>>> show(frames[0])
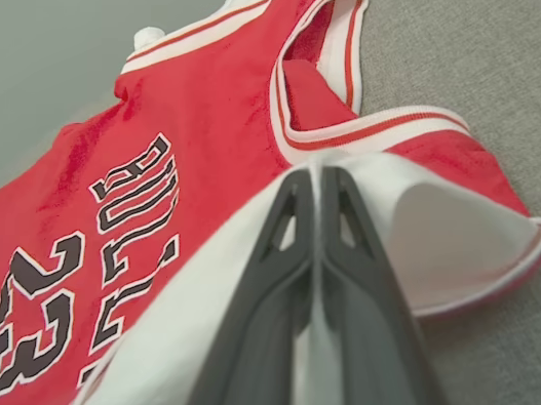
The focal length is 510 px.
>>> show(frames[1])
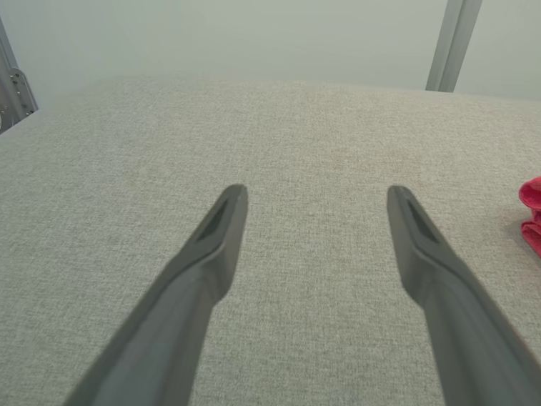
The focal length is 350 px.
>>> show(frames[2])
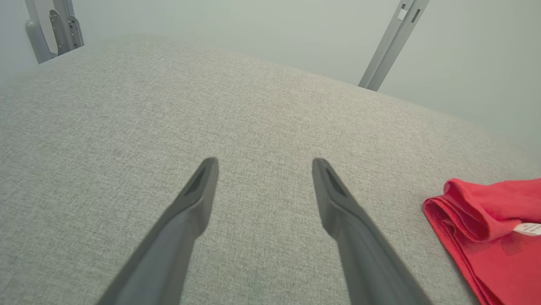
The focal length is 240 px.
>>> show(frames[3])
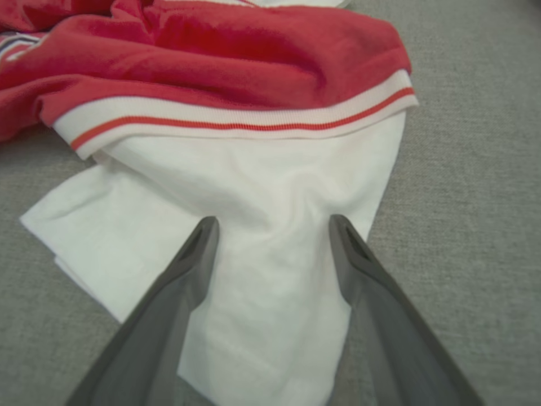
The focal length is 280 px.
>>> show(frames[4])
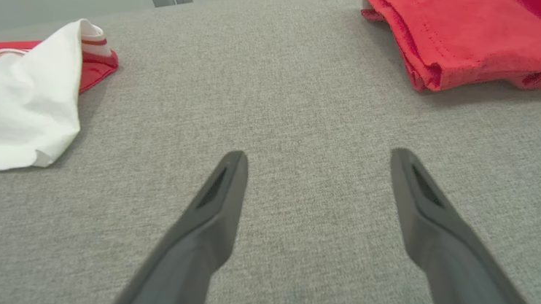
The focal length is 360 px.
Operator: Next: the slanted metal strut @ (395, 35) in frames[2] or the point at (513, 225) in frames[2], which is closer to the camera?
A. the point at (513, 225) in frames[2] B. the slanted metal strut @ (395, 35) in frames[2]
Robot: A
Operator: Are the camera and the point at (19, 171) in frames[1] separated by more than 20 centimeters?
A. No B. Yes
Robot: B
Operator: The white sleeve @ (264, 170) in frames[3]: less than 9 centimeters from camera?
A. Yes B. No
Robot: B
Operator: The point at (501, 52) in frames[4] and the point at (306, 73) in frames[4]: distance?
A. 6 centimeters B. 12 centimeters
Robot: B
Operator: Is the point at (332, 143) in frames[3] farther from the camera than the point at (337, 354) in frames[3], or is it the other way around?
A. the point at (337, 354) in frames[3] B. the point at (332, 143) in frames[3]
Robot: B
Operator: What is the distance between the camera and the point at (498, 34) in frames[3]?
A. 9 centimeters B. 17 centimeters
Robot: B
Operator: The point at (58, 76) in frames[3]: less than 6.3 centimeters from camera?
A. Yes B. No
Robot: B
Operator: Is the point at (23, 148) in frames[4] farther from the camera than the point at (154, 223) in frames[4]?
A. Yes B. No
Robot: A
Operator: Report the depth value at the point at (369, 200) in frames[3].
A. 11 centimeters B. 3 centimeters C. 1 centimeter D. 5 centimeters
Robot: A
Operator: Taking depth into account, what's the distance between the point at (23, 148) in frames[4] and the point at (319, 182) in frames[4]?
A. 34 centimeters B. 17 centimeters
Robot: B
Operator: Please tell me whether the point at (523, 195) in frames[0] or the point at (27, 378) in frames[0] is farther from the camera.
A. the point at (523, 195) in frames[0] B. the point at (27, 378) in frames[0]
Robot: B
